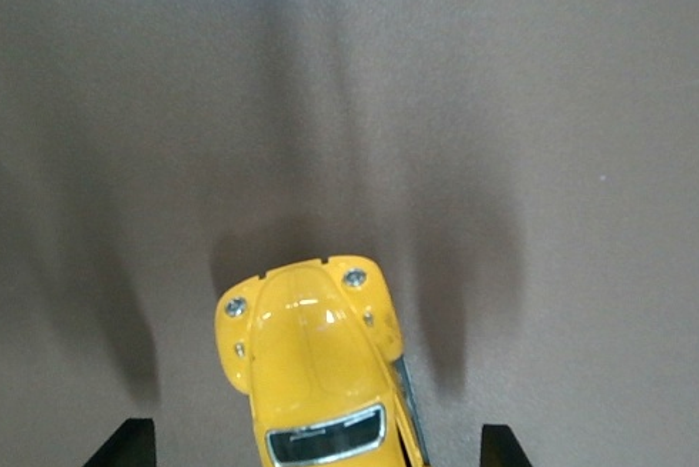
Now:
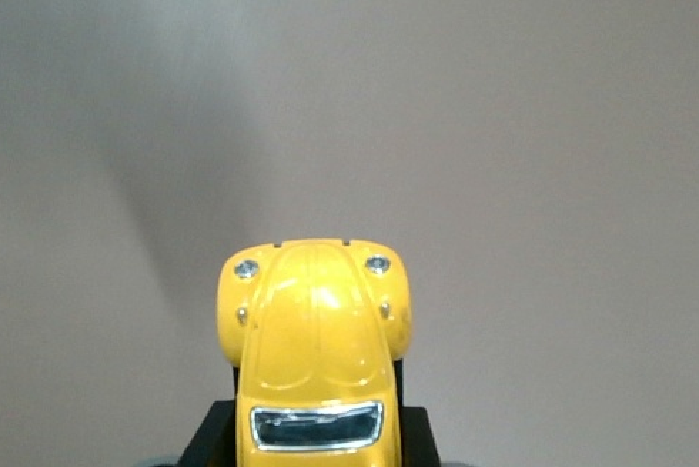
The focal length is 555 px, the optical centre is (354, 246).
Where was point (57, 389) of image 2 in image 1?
[219, 201]
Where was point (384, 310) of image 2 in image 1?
moved
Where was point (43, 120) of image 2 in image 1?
out of view
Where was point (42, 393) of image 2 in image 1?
[193, 202]
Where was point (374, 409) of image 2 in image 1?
moved
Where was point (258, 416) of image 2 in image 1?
moved
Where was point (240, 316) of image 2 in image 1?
moved
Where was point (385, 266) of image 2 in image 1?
moved
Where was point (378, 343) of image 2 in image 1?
moved
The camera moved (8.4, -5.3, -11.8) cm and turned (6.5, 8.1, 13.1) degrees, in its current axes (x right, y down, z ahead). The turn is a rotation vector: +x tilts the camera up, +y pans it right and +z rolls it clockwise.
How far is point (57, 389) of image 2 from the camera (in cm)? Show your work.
In image 1: (219, 201)
Lens distortion: small
With the camera's turn undone = (219, 201) rotated by (-6.5, -8.1, -13.1) degrees = (133, 306)
Parallax in y = 306 - 389 = -83 px
Pixels from centre = 306 - 246 = 60 px
Depth = (focal length × move down - pixels from centre × move ahead) / parallax = (555 × (-5.3) - 60 × (-11.8)) / (-83) = (-2941.5 - (-708)) / (-83) = -2233.5 / (-83) = 26.9 cm
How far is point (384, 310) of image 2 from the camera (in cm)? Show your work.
In image 1: it moved, so can't triangulate
Depth ≈ 13.4 cm
